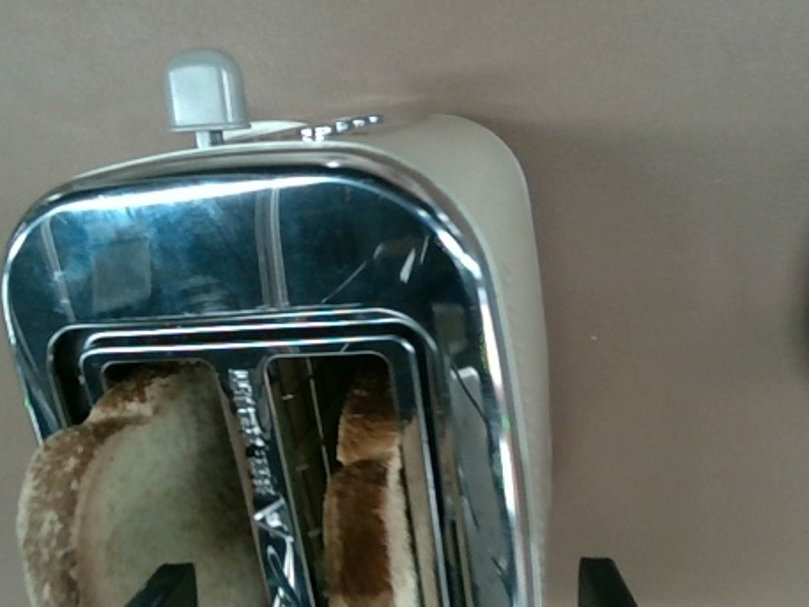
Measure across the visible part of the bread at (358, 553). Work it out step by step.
Real span ≈ 2.4 cm
Opposite edges: (326, 558), (411, 547)
Span in the image = √((411 - 326)² + (558 - 547)²) = 86 px
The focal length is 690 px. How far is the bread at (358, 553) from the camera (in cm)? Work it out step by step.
Distance from the camera = focal length · real span / span in the image = 690 · 2.4 / 86 = 19.3 cm
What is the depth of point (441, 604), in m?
0.211
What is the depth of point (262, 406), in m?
0.200
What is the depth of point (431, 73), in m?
0.335
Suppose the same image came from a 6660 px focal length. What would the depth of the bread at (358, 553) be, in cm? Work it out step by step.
Distance from the camera = focal length · real span / span in the image = 6660 · 2.4 / 86 = 185.9 cm
